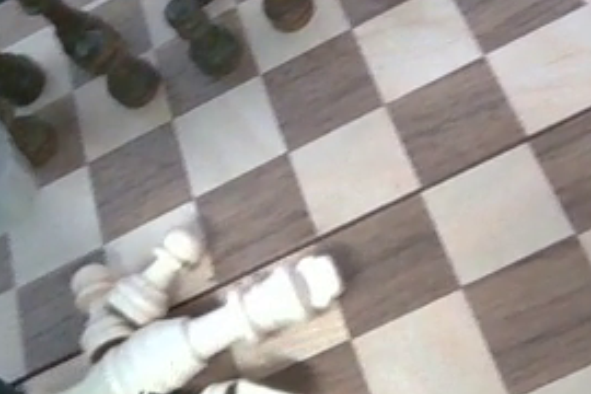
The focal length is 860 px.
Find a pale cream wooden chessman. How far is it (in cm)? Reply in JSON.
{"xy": [156, 360], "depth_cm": 20.9}
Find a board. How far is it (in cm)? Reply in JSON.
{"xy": [565, 211], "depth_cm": 21.1}
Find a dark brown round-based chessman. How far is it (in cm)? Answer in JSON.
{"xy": [287, 7], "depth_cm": 25.5}
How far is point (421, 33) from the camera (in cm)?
24.6
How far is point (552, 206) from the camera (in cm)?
21.2
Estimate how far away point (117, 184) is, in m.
0.257
